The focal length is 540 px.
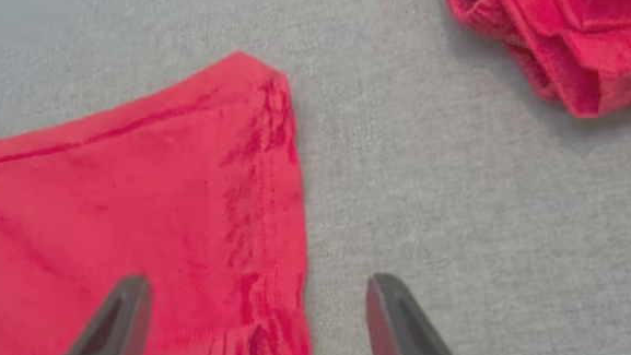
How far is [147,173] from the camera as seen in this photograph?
0.768 feet

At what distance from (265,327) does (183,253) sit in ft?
0.158

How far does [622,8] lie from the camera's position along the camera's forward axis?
194 mm

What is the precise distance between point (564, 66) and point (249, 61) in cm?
12.6

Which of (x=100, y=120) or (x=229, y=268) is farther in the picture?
(x=100, y=120)

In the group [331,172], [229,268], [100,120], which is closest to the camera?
[229,268]

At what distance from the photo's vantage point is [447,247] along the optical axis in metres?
0.199

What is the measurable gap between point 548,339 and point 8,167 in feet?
0.802

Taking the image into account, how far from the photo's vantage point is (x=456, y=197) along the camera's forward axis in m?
0.209

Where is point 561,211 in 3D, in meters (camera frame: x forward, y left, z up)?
(0.201, -0.085, -0.012)

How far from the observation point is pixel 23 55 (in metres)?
0.316

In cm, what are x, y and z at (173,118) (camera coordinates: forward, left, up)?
(24.2, 6.5, 2.7)

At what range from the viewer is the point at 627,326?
178 mm

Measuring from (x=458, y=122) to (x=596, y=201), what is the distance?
57 millimetres

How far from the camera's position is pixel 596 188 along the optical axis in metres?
0.203

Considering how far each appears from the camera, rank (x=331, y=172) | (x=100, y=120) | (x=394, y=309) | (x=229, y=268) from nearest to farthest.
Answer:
(x=394, y=309)
(x=229, y=268)
(x=331, y=172)
(x=100, y=120)

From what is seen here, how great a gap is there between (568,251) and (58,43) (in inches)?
11.35

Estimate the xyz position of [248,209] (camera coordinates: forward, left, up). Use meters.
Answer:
(0.212, 0.027, -0.012)

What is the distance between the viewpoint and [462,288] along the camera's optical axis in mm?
191

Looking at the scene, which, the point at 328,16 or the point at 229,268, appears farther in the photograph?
the point at 328,16

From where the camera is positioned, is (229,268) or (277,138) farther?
(277,138)

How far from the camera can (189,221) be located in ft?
0.706

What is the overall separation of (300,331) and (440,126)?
101 mm
